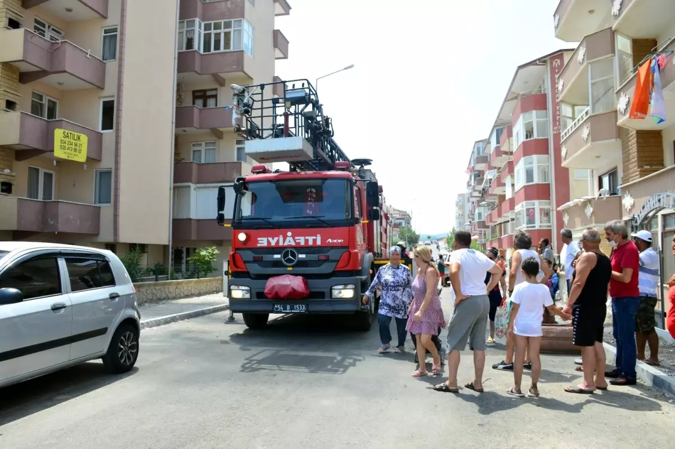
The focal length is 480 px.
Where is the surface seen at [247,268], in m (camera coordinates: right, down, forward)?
(-1.64, 0.80, 8.79)

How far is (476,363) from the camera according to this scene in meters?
5.49

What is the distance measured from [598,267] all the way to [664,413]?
1.57 meters

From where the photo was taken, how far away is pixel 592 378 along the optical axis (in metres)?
5.48

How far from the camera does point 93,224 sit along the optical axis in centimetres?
1859

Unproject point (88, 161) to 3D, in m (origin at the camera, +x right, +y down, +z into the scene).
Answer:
(-9.91, -2.51, 19.23)

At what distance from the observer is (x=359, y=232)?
916 cm

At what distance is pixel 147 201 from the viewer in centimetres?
2086

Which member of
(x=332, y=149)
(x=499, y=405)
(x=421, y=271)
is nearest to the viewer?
(x=499, y=405)

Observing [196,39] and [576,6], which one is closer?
[576,6]

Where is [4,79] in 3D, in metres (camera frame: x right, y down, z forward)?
(-11.67, -5.09, 16.95)

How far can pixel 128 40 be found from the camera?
19875 mm

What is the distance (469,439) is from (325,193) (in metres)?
5.52

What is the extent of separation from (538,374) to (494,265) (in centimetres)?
128

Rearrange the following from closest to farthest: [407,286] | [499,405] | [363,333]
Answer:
[499,405]
[407,286]
[363,333]

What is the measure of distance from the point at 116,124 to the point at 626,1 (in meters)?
18.0

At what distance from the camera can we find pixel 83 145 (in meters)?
18.2

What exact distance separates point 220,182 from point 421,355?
19813 mm

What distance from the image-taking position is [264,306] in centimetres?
855

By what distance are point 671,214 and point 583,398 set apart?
19.7 feet

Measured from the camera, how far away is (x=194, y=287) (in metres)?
17.2

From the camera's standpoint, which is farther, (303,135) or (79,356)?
(303,135)

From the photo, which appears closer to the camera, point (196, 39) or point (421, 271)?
point (421, 271)
